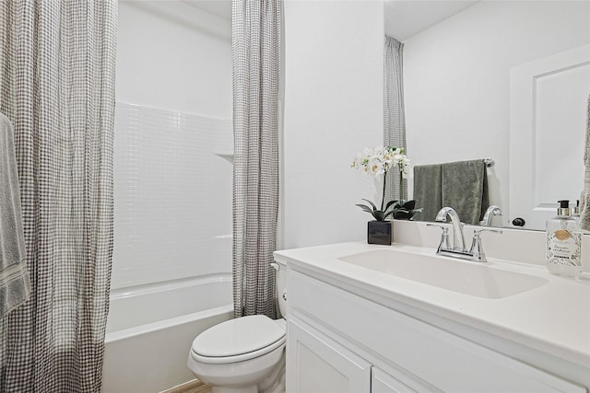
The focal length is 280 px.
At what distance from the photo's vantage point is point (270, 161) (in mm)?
1773

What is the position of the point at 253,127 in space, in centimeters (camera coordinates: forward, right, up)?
(170, -25, 41)

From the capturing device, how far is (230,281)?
2.36 metres

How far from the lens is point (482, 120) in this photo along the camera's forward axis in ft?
3.11

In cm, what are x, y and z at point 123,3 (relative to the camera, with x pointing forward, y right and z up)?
(201, -121, 137)

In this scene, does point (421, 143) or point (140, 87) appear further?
point (140, 87)

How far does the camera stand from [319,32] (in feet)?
5.13

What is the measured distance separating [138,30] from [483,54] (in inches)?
87.6

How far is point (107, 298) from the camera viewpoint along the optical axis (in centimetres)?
129

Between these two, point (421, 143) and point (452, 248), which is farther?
point (421, 143)

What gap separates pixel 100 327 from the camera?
1.25 m

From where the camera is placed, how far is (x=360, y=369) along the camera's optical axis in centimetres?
69

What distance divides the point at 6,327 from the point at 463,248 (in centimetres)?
168

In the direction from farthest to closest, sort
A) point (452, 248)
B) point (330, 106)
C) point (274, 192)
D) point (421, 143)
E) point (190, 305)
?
point (190, 305) > point (274, 192) > point (330, 106) > point (421, 143) > point (452, 248)

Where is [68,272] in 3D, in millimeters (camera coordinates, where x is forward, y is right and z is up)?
(1236, -987, -334)

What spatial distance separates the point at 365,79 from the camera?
1318 mm

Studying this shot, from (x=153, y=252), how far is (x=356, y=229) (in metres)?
1.55

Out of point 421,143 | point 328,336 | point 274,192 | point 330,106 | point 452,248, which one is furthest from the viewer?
point 274,192

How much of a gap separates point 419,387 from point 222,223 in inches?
81.5

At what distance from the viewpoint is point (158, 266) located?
6.91 feet

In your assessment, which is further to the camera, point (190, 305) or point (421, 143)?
point (190, 305)

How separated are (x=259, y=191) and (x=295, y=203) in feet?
0.77

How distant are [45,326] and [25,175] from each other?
61 cm
